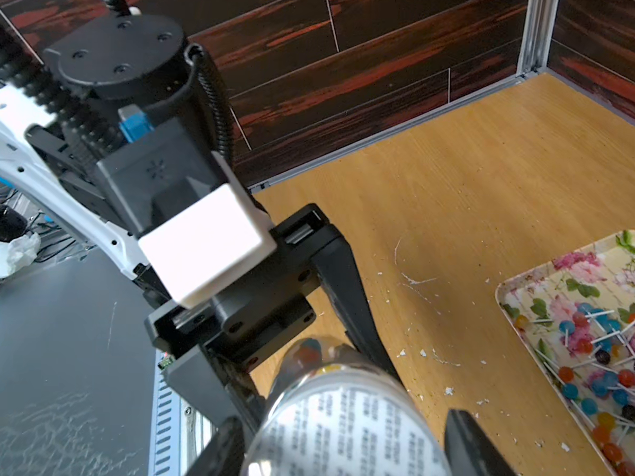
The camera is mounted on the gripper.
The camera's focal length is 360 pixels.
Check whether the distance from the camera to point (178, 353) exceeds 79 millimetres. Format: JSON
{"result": true}
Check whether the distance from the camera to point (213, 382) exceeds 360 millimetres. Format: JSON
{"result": false}
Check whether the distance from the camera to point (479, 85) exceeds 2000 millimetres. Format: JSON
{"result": false}
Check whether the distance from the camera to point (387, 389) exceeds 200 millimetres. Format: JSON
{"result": false}
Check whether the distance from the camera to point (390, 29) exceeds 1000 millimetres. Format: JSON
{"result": false}
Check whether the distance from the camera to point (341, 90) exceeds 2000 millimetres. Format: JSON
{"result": false}
